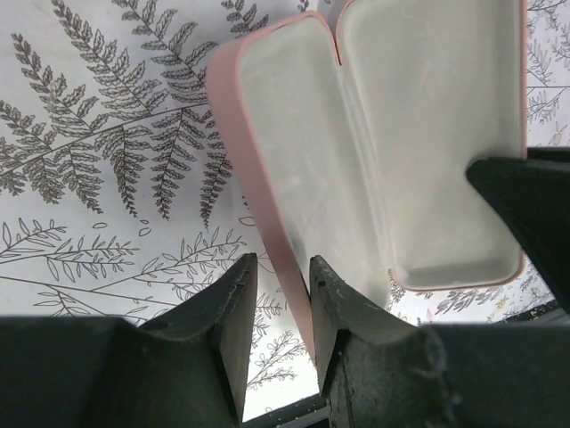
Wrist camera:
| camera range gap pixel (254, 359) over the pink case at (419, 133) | 0.028 m |
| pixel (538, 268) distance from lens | 0.156 m |
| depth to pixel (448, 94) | 0.156 m |
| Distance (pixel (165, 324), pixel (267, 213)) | 0.056 m |
